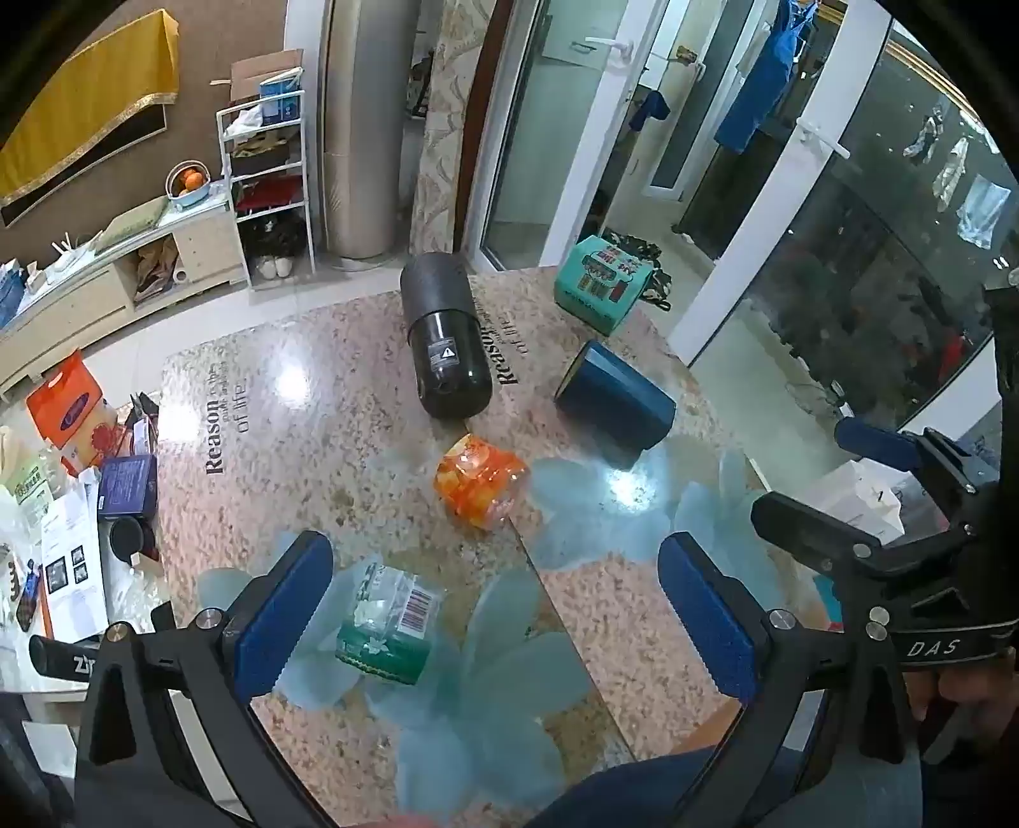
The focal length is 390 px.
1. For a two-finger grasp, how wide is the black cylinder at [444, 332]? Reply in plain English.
The black cylinder at [444, 332]: about 7.0 cm.
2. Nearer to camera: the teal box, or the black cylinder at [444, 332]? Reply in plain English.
The black cylinder is closer.
